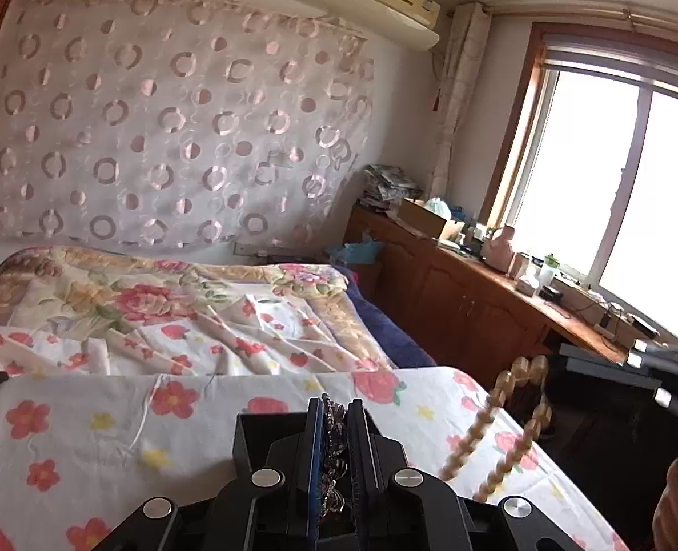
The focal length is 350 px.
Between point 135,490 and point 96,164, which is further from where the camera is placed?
point 96,164

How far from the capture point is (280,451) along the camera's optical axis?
88 mm

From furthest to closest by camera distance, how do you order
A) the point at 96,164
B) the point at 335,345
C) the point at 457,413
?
the point at 96,164 → the point at 335,345 → the point at 457,413

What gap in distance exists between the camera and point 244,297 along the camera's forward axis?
1.054m

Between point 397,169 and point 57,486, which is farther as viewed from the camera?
point 397,169

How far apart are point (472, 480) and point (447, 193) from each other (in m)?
2.139

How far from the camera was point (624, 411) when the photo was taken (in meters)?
0.090

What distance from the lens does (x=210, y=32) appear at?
1.486 meters

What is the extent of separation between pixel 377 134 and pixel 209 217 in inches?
47.83

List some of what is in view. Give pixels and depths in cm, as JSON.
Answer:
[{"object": "floral quilt", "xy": [166, 304], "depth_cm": 99.7}, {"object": "flower-print sheet", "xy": [109, 437], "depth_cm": 25.2}, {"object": "cluttered cabinet", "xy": [480, 287], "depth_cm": 153.9}]

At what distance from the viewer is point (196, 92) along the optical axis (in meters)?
1.613

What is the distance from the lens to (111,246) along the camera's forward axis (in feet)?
5.614

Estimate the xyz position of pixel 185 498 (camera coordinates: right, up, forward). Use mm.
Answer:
(-128, -180, 227)

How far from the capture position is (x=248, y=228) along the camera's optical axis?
6.922 ft

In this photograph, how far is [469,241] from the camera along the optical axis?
193.3 centimetres

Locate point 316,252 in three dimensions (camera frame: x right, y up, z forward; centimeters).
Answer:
(-14.9, 15.4, 236.3)

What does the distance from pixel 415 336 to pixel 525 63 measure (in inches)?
73.32

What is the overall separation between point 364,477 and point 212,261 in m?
2.158
